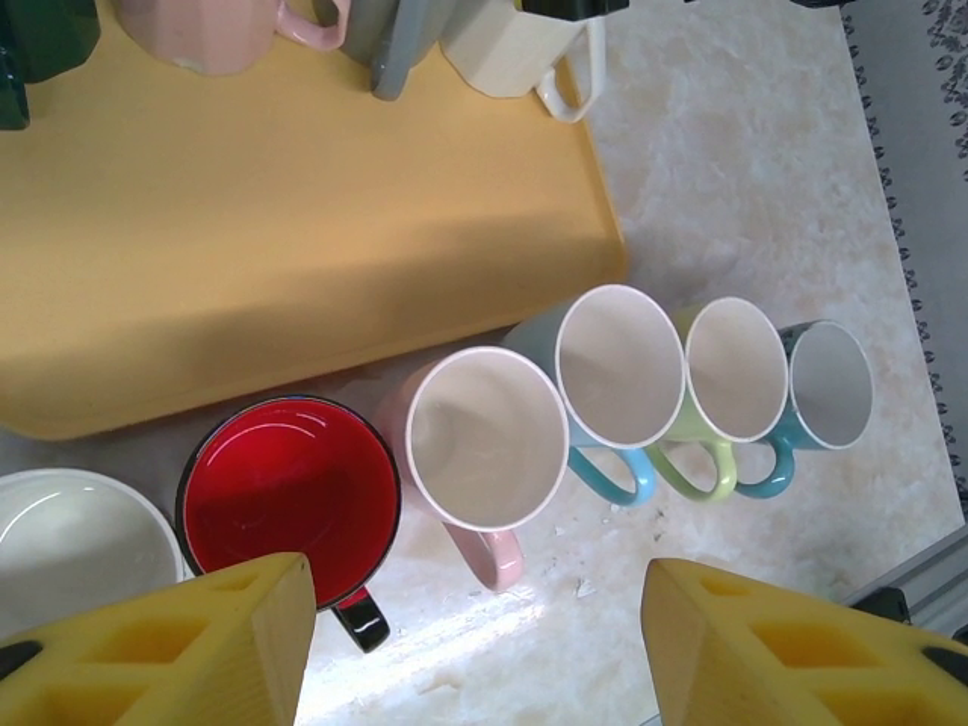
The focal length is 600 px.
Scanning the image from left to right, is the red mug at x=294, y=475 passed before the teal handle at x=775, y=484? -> yes
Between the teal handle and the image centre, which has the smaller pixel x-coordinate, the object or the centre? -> the centre
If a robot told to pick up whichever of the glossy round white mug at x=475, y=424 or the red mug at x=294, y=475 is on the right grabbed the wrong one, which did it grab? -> the red mug
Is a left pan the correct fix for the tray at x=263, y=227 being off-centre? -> yes
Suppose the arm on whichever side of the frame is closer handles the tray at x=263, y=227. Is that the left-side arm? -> yes
